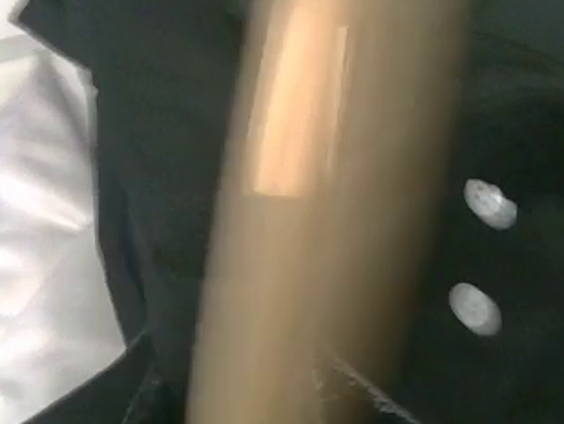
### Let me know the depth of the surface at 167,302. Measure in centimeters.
I'd estimate 13.5 cm.

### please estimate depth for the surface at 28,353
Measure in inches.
8.2 in.

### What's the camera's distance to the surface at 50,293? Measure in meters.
It's roughly 0.218 m from the lens.

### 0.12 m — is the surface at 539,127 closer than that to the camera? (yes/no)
no

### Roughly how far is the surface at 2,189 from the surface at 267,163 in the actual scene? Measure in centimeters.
They're about 16.0 cm apart.

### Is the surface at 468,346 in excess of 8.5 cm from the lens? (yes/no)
yes

